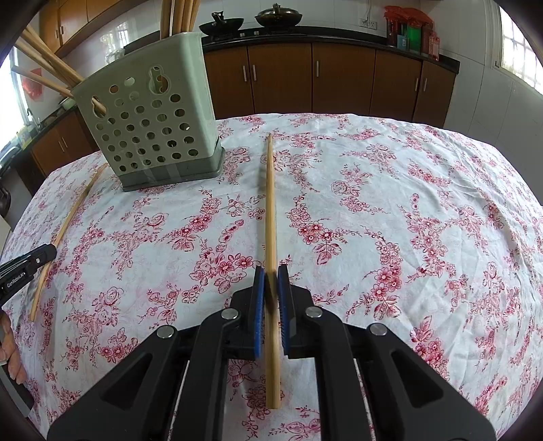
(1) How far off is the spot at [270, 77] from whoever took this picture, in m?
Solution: It's about 1.032 meters away.
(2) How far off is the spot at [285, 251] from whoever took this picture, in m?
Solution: It's about 0.139 meters away.
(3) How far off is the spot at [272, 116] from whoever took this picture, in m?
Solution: It's about 0.284 meters away.
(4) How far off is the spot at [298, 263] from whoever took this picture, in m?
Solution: It's about 0.133 meters away.
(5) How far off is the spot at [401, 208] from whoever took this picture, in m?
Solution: It's about 0.158 meters away.
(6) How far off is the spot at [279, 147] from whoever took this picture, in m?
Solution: It's about 0.225 meters away.
